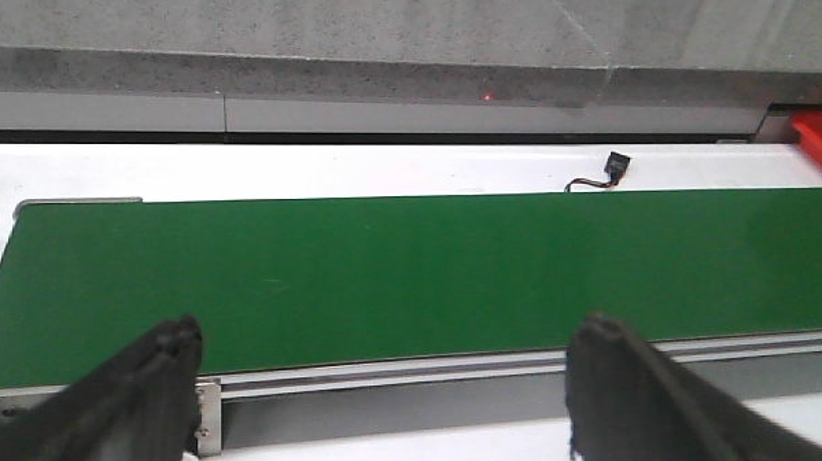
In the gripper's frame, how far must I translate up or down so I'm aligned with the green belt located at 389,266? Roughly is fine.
down by 12 cm
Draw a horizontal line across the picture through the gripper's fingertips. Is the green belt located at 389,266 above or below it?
above
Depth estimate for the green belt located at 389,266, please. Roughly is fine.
45 cm
